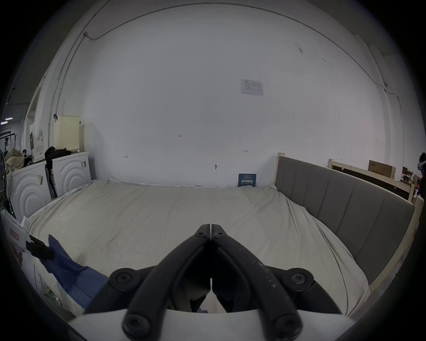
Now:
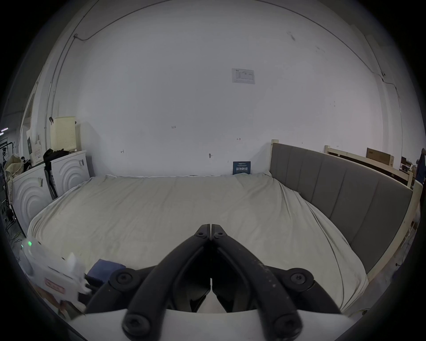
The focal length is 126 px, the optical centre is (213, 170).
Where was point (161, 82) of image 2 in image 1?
[170, 89]
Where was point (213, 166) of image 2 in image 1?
[218, 177]
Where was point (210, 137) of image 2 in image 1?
[217, 148]
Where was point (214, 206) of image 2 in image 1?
[221, 220]
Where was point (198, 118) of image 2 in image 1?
[206, 128]
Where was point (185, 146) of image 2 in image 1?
[191, 156]
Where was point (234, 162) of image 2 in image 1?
[240, 174]
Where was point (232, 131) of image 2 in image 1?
[239, 143]
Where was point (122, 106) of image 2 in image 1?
[128, 110]
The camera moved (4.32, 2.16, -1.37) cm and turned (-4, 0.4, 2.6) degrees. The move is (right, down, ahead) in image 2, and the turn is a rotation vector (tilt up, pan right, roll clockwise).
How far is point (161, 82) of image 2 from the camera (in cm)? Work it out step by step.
Same point in image 1: (170, 89)
Lens distortion: too large to triangulate
Estimated depth ≈ 97.4 cm
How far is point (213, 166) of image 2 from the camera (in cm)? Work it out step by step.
Same point in image 1: (218, 177)
Lens distortion: small
Corrected for the turn = (218, 177) rotated by (4, -0.4, -2.6) degrees = (217, 168)
Disparity in x = 217 − 213 = 4 px, too small to triangulate
Estimated depth ≈ 121.9 cm
